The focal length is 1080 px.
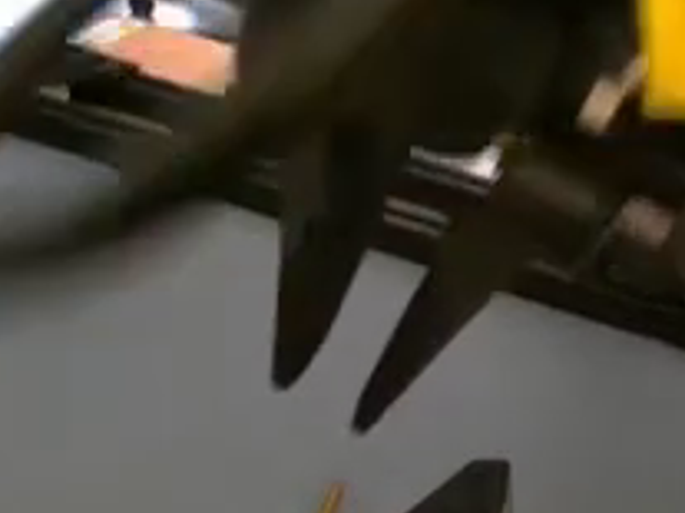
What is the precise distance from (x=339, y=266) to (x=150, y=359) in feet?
0.74

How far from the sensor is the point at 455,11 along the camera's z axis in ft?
0.62

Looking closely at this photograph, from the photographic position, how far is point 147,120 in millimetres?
632

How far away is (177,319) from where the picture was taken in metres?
0.50

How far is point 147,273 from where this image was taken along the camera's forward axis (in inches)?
20.71

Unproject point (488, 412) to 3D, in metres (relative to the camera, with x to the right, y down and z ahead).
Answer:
(0.063, 0.067, 0.458)

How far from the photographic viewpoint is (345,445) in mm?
438

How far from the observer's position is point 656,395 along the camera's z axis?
0.48m

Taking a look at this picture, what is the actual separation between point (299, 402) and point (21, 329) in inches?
4.85

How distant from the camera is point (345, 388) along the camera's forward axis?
0.47 m

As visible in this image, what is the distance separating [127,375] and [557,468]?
0.598ft

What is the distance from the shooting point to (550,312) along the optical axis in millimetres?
521

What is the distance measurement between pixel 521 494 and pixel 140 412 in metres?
0.15

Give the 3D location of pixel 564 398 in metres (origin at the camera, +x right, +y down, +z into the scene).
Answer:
(0.100, 0.064, 0.470)

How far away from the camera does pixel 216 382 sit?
0.47 metres

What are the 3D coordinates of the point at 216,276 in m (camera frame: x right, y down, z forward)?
(-0.057, 0.010, 0.530)

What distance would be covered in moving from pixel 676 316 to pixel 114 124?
0.32 metres
